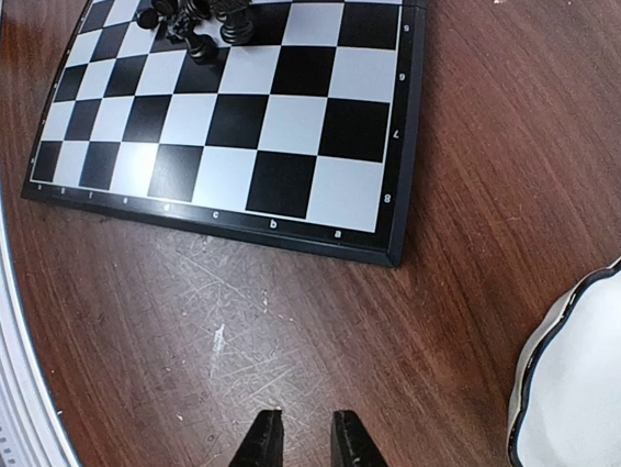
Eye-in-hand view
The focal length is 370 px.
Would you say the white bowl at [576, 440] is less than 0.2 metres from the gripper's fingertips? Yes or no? Yes.
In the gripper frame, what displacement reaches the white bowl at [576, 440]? Right by 0.139 metres, down by 0.065 metres and forward by 0.016 metres.
